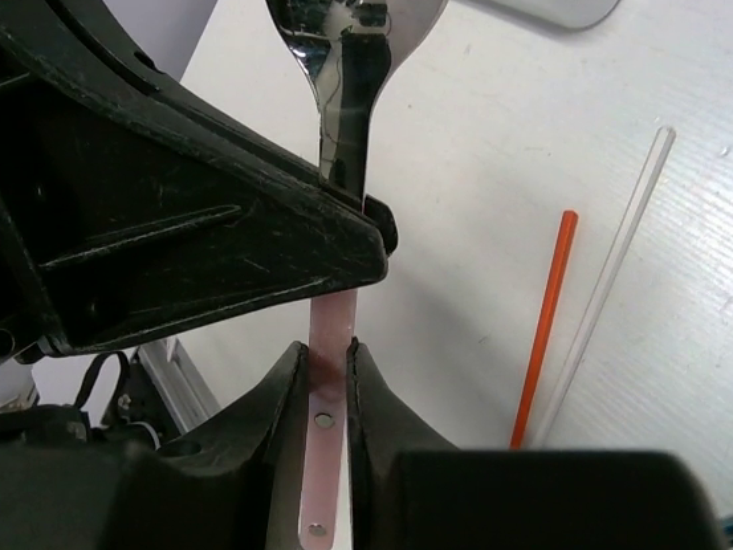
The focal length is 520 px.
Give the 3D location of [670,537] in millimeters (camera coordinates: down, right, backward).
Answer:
(16, 18, -30)

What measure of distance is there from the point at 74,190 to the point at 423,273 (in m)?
0.250

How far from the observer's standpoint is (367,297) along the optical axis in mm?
369

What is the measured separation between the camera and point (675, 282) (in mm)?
255

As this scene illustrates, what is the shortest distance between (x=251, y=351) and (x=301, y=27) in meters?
0.357

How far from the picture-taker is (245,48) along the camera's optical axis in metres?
0.502

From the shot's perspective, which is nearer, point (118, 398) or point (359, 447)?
point (359, 447)

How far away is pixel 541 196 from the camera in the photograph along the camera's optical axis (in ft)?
0.993

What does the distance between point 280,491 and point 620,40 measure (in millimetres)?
303

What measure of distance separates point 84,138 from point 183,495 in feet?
0.320

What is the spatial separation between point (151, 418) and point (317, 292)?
0.439 metres

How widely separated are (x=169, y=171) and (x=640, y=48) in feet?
0.888

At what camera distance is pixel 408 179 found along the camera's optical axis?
14.25 inches

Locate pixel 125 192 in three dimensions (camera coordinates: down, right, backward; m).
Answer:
(-0.019, -0.055, -0.117)

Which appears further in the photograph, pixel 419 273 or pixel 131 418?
pixel 131 418

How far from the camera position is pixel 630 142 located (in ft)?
0.912

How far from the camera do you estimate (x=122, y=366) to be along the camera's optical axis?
1.753 feet

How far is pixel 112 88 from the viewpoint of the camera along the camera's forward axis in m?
0.109

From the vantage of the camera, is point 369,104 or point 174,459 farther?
point 369,104

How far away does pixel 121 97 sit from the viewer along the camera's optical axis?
0.109 m

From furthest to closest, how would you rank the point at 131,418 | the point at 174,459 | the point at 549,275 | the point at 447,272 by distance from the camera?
the point at 131,418 → the point at 447,272 → the point at 549,275 → the point at 174,459

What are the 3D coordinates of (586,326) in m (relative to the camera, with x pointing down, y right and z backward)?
(0.028, 0.117, -0.277)

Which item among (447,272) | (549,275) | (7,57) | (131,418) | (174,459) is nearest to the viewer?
(174,459)
